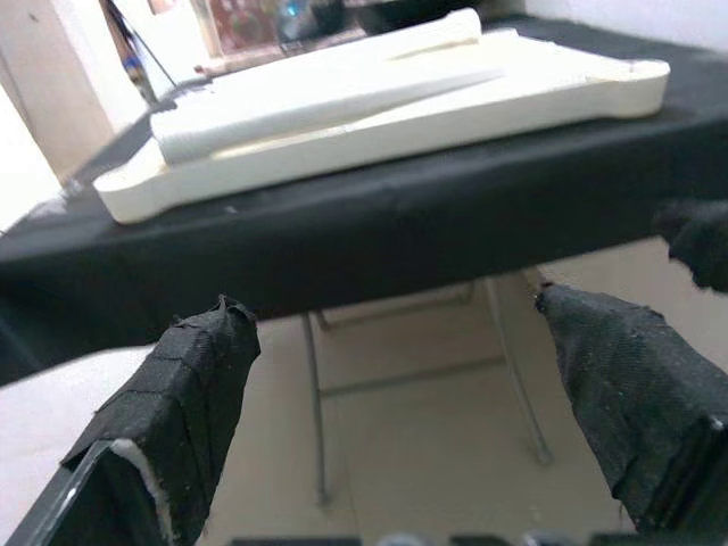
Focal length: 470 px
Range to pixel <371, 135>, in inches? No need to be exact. The depth is 17 inches.
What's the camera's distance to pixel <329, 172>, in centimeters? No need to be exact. Its depth is about 44 centimeters.
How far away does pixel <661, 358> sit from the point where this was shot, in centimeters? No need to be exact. Somewhere near 7 centimeters.
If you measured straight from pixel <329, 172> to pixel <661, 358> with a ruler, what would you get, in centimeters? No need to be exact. Roughly 40 centimeters in a straight line.
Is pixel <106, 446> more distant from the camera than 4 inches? no
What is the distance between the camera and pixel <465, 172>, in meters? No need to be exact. Looks like 0.40 meters.
